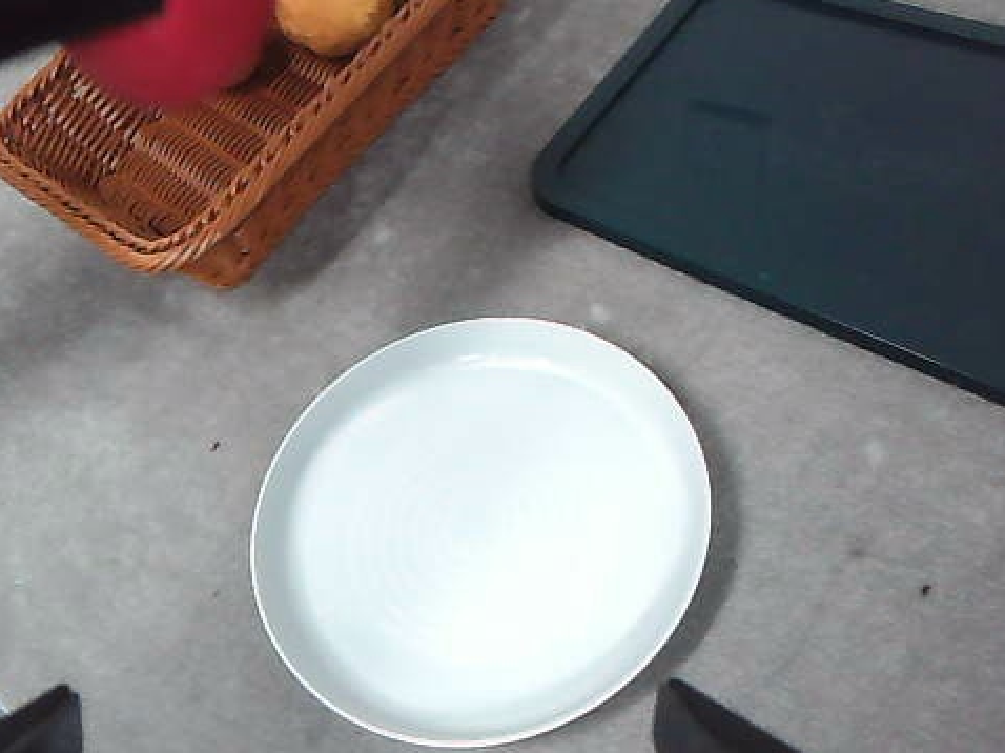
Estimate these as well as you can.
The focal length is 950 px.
Scanning this image right to left, as in Arabic, would you reach the tomato near [186, 34] after or before the centre? after
If the robot turned its wrist camera as little as possible so that the white plate near [333, 617] ended up dead centre, would it turn right or left? left
If the image is split into two equal columns numbered 0 and 1 from the left, which holds the white plate near [333, 617], column 0 or column 1? column 0
